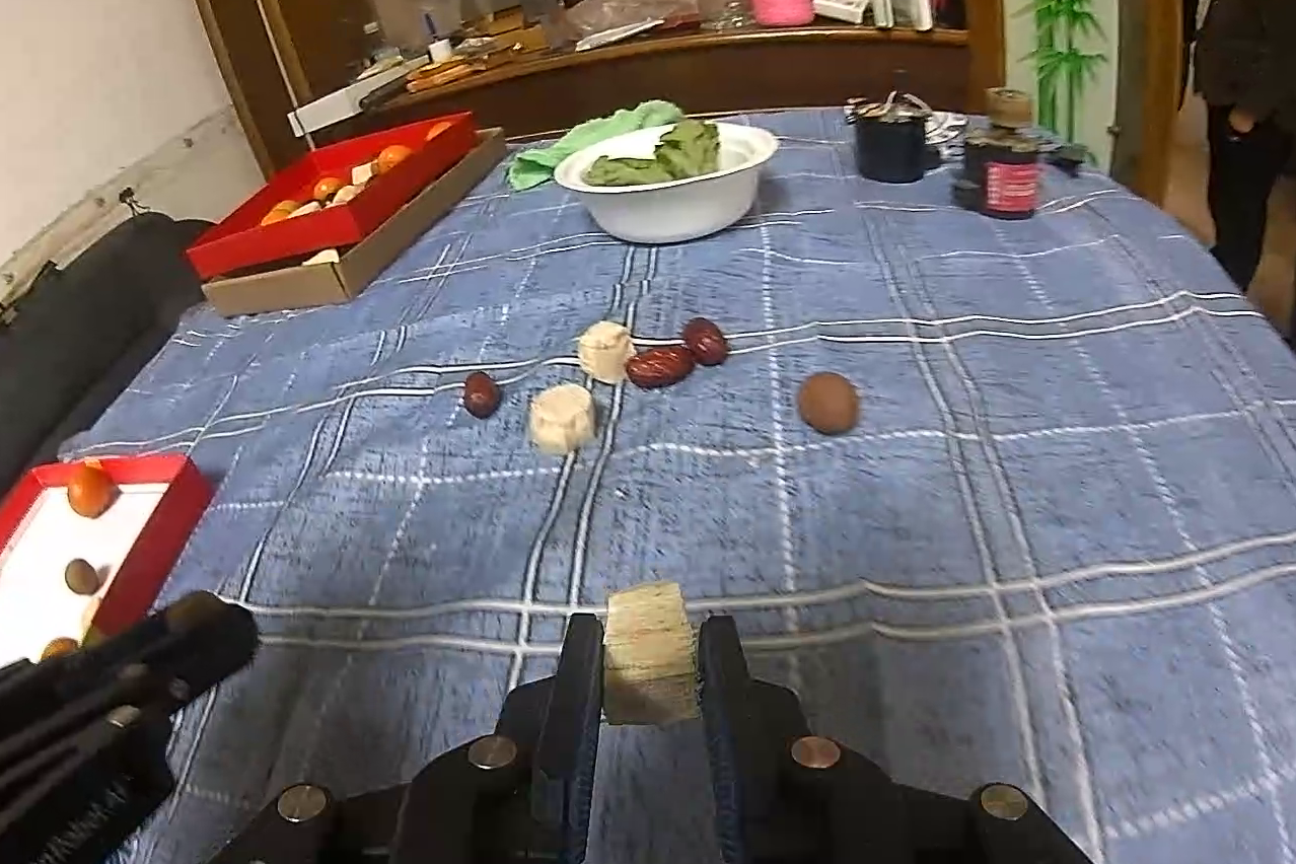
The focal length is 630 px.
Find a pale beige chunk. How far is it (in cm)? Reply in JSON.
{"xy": [650, 665], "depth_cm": 11.0}
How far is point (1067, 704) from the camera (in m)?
0.146
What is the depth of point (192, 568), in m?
0.262
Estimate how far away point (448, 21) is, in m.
0.888
